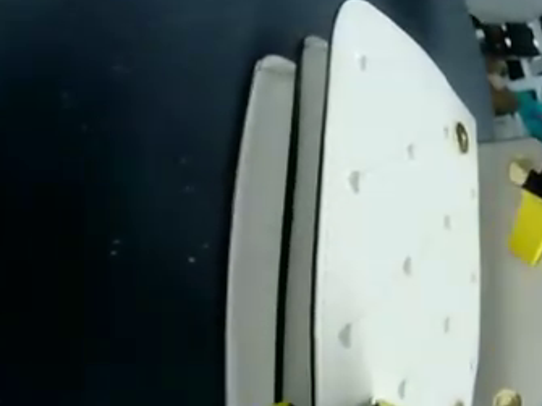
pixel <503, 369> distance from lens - 14.7 centimeters
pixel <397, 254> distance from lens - 12.4 centimeters
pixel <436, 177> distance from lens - 15.0 centimeters
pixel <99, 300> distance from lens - 10.1 centimeters
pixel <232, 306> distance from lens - 13.0 centimeters
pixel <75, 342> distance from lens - 9.3 centimeters
